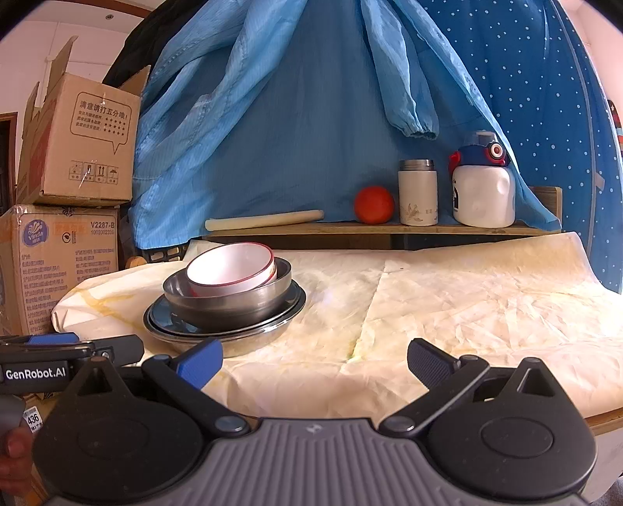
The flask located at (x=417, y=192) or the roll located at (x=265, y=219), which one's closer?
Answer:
flask
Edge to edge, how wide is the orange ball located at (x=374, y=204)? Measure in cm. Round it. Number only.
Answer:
7
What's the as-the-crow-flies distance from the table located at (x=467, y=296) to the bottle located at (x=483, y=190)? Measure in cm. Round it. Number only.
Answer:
19
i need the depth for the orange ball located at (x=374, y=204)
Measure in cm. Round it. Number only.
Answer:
48
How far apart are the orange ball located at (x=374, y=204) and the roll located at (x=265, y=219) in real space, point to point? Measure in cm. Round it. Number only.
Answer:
21
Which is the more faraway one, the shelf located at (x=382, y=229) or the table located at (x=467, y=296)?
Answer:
shelf
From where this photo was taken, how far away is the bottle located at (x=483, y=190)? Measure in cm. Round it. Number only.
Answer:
39
